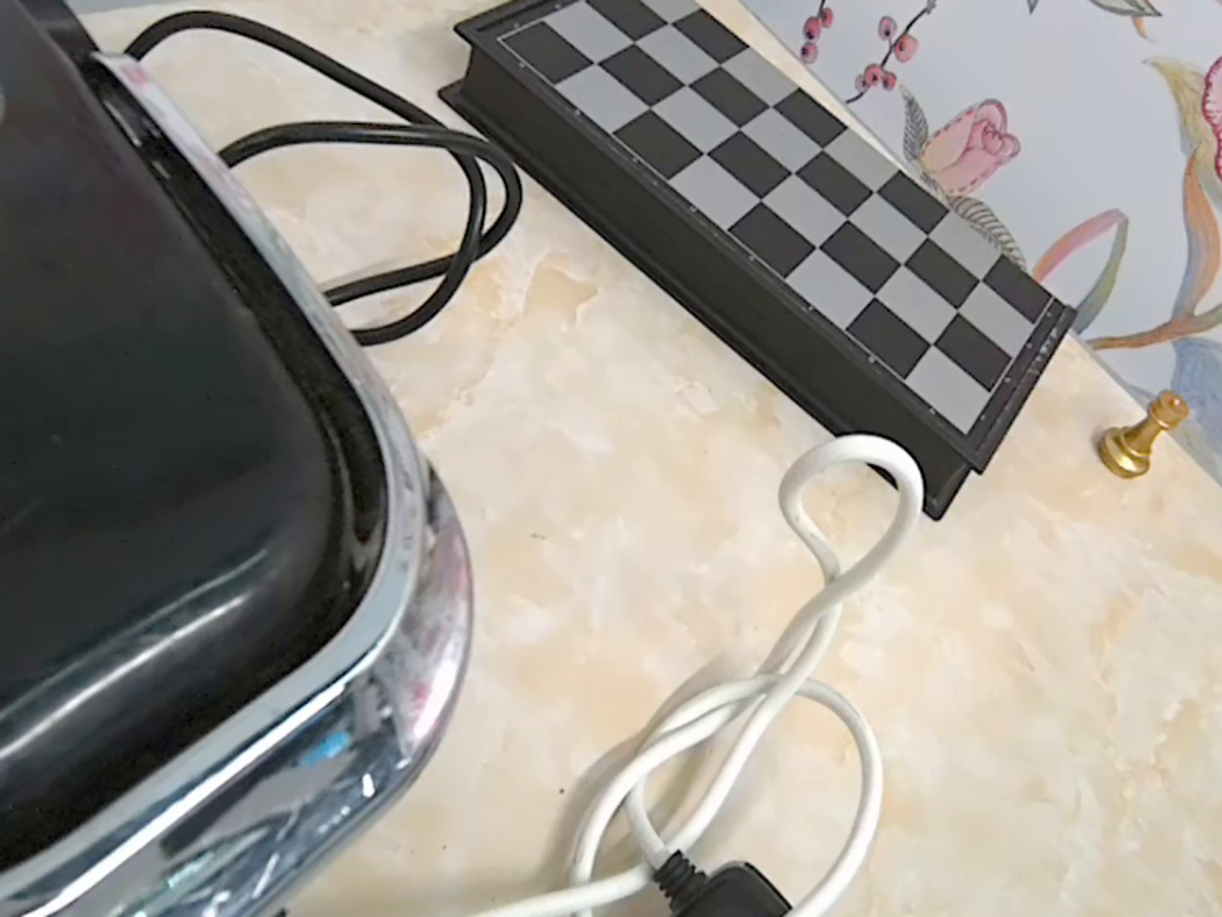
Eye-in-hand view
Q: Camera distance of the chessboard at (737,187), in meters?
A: Maybe 0.543 m.
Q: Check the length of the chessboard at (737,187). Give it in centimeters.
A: Probably 31.3 cm.
